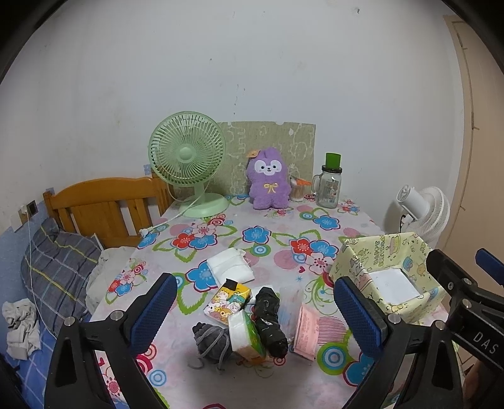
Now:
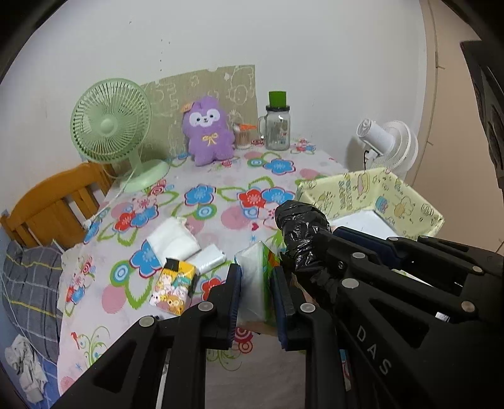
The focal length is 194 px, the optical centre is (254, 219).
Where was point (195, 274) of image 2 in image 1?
[249, 295]
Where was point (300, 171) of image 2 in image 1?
[343, 229]
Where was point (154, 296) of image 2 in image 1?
[209, 306]
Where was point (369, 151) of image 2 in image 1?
[406, 216]
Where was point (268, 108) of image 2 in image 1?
[323, 168]
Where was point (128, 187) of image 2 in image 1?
[189, 212]
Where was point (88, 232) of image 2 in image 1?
[144, 240]
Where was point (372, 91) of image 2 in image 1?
[414, 157]
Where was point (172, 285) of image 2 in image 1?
[227, 300]
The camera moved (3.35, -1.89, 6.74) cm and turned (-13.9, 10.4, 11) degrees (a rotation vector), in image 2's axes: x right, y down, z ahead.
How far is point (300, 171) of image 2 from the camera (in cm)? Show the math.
Match in image 1: (343, 229)
Lens distortion: too large to triangulate
Estimated depth ≈ 47.2 cm
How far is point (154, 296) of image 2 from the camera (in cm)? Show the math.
Match in image 1: (209, 306)
Lens distortion: too large to triangulate
Estimated depth ≈ 21.6 cm
